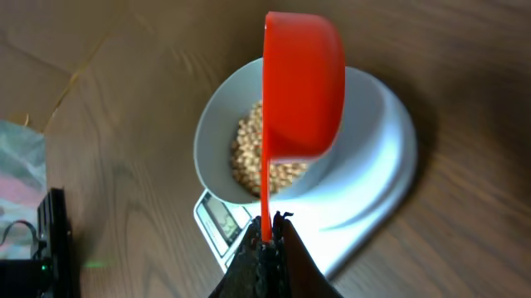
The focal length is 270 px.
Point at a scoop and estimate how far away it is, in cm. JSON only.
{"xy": [303, 96], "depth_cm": 8.9}
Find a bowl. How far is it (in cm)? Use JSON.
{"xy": [238, 92], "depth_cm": 23.9}
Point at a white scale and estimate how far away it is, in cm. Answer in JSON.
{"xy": [340, 211], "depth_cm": 19.1}
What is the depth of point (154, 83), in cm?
49.7
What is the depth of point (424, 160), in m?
0.203
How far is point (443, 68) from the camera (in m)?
0.217
